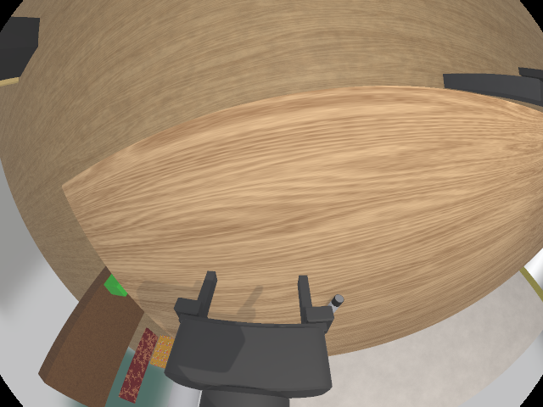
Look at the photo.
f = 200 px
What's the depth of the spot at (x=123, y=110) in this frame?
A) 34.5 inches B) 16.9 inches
A)
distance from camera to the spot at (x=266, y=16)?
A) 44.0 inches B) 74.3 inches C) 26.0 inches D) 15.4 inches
C)
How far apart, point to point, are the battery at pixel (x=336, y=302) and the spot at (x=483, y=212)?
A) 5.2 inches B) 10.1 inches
B)
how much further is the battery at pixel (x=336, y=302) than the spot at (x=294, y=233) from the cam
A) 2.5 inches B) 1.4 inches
B)
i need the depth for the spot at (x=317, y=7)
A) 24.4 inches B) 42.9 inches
A)
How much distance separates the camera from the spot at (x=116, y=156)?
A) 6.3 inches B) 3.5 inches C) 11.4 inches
A)
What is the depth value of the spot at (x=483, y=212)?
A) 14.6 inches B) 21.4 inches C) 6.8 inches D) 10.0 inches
C)
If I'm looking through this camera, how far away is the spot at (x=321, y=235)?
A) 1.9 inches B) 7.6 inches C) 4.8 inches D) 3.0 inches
B)
